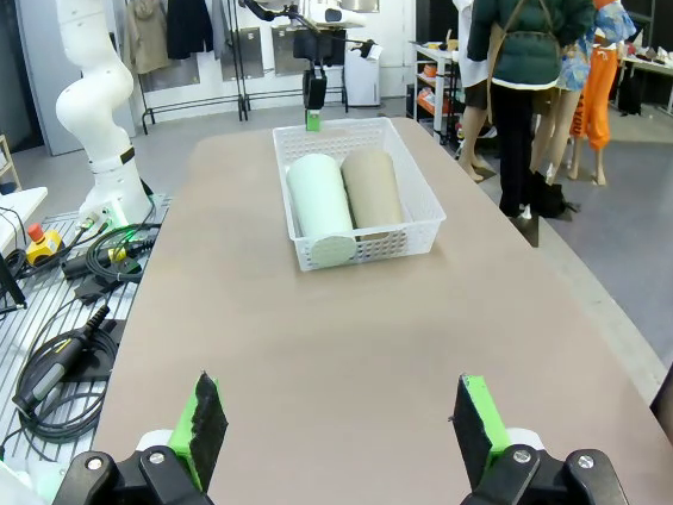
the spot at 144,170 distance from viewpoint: 2.98 m
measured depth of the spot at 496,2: 1.60 m
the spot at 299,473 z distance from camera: 0.35 m
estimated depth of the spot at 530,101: 1.87 m
